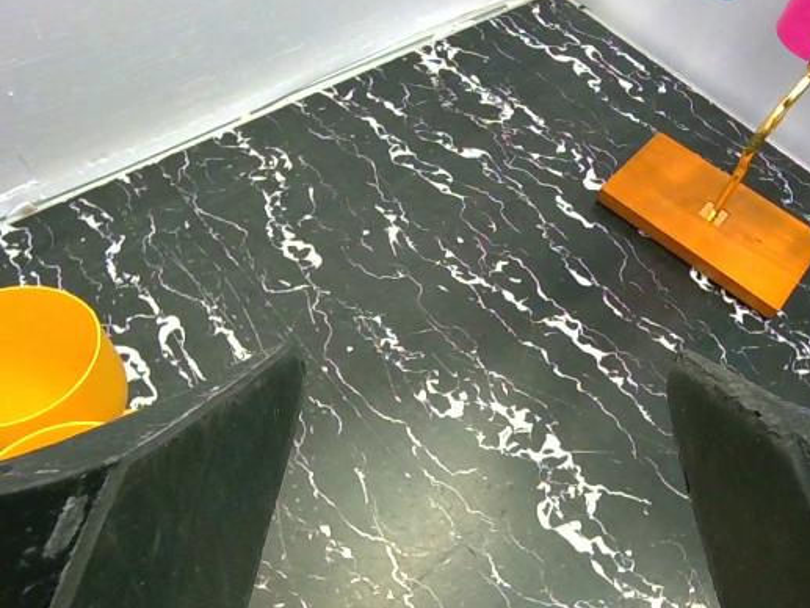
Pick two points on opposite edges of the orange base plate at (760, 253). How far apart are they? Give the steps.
True size ≈ 21.0 cm
Edge pixels: (627, 163), (799, 279)
Size in pixels = sqrt((799 - 627)^2 + (279 - 163)^2) = 207 px
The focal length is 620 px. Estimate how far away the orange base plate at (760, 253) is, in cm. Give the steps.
Depth = focal length * true size / size in pixels = 620 * 21.0 / 207 = 62.9 cm
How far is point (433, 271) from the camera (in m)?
0.572
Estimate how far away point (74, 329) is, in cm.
35.6
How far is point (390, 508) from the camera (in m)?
0.449
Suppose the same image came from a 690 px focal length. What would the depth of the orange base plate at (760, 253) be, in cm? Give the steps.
Depth = focal length * true size / size in pixels = 690 * 21.0 / 207 = 70.0 cm
